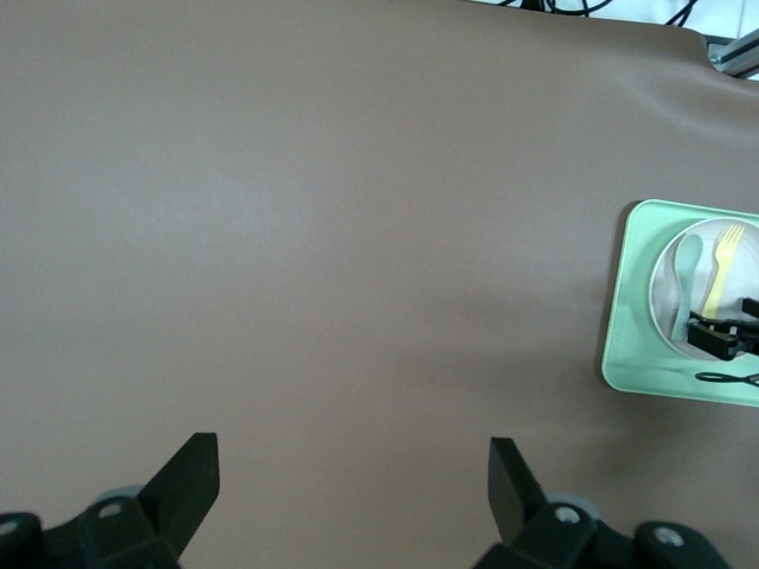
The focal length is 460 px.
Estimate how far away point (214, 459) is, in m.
0.150
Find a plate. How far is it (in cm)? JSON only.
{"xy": [741, 283], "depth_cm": 62.6}
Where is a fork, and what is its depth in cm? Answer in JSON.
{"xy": [726, 249], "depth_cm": 62.1}
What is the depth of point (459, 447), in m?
0.638
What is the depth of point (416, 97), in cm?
59.7
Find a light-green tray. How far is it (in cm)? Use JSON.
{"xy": [638, 364], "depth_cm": 63.8}
